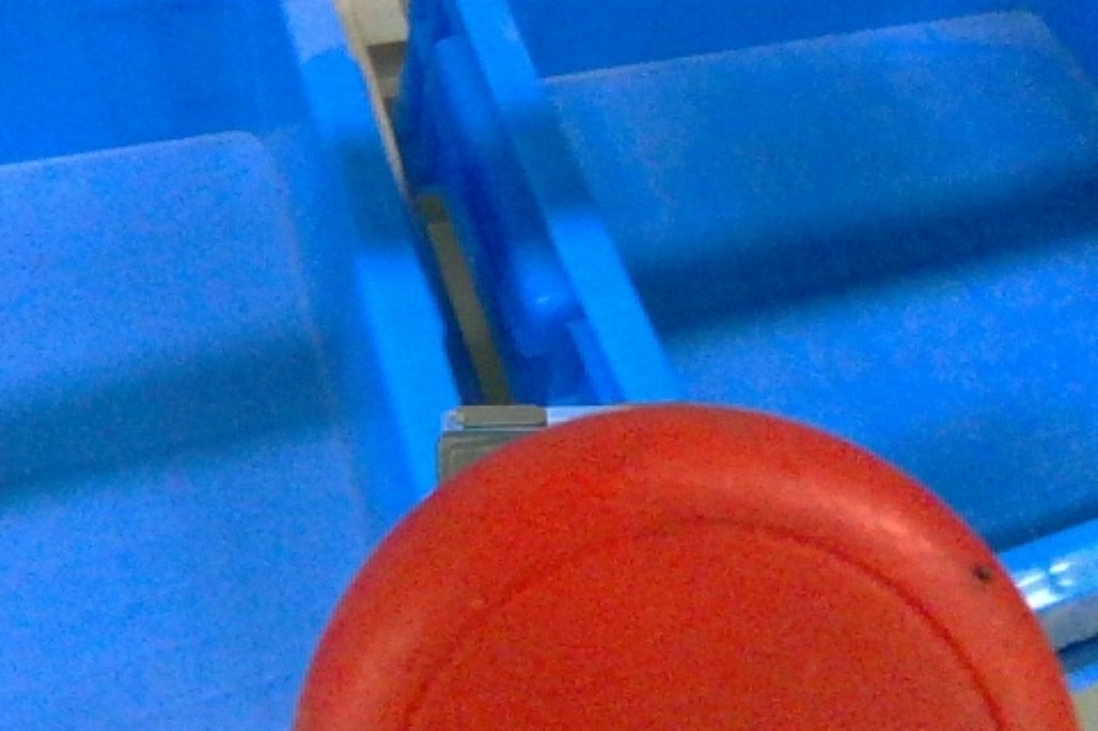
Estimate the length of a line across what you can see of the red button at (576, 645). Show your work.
Actual span ~ 5.5 cm
Edge pixels: (322, 645), (1046, 645)
Span in pixels = 1046 - 322 = 724 px
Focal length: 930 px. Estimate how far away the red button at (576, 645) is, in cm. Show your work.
Depth = focal length * actual span / span in pixels = 930 * 5.5 / 724 = 7.1 cm
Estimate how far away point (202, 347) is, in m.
0.38
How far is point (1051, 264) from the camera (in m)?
0.48
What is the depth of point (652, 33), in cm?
47.1
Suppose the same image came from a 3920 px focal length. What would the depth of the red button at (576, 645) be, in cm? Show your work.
Depth = focal length * actual span / span in pixels = 3920 * 5.5 / 724 = 29.8 cm
